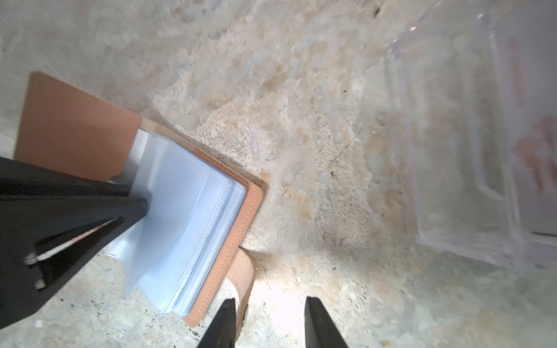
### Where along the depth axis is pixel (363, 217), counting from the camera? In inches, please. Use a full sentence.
The estimated depth of pixel (363, 217) from the camera is 5.4 inches.

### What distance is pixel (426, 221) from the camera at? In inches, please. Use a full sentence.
Pixel (426, 221) lies at roughly 5.1 inches from the camera.

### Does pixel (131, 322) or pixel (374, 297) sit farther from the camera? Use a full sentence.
Of pixel (131, 322) and pixel (374, 297), the camera is farther from pixel (131, 322).

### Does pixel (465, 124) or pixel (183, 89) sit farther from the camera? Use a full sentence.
Seen from the camera, of pixel (465, 124) and pixel (183, 89) the further one is pixel (183, 89).

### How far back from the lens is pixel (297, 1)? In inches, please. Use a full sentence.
Seen from the camera, pixel (297, 1) lies at a depth of 5.8 inches.

